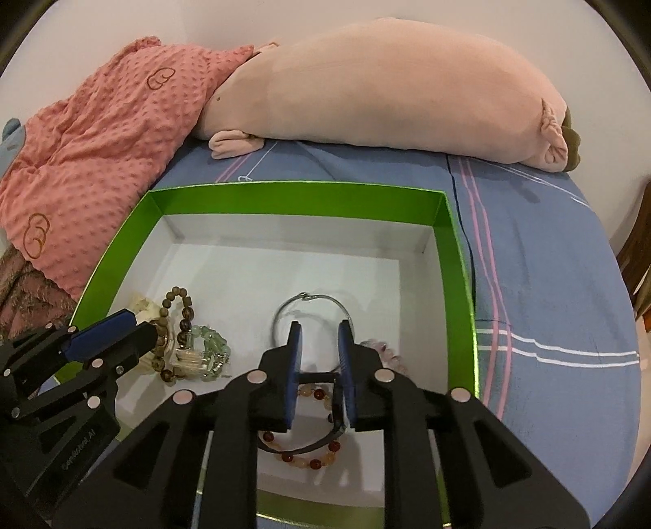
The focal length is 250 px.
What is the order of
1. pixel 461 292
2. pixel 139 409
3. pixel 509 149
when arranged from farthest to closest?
pixel 509 149 > pixel 139 409 > pixel 461 292

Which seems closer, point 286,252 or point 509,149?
point 286,252

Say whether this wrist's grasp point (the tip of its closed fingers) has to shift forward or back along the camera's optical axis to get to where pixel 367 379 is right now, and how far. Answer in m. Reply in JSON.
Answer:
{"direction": "back", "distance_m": 0.049}

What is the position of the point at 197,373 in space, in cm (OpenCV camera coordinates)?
(-9.7, 8.3, 16.5)

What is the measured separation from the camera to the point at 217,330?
192 mm

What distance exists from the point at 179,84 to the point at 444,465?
521 millimetres

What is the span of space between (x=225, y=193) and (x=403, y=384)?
7.56 inches

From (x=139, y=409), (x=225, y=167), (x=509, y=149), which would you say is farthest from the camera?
(x=225, y=167)

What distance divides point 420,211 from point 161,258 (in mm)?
260

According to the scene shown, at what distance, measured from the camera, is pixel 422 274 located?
0.20 metres

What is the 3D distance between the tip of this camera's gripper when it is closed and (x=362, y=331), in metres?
0.06

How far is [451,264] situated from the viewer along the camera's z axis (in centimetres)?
14.3

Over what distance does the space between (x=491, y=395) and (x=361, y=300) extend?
0.437 ft

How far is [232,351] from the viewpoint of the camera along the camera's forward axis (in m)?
0.18

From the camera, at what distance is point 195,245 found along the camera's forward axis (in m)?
0.25

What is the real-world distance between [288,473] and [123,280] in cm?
21.4

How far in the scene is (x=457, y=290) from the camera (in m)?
0.13

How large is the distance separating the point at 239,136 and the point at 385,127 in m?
0.22

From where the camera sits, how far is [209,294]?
0.697 feet

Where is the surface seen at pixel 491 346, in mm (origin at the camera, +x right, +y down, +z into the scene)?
(134, 63, 158)

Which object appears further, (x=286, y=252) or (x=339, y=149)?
(x=339, y=149)

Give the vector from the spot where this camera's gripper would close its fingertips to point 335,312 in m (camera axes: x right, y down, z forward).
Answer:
(0.009, -0.001, 0.065)

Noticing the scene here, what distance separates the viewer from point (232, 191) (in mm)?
192

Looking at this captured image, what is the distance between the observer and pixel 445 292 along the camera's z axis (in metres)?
0.15

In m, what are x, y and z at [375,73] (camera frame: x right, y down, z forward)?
(0.068, -0.242, 0.240)

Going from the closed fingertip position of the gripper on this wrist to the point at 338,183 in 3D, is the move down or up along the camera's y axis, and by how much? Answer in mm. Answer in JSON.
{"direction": "up", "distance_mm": 96}

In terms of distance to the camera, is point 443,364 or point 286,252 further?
point 286,252
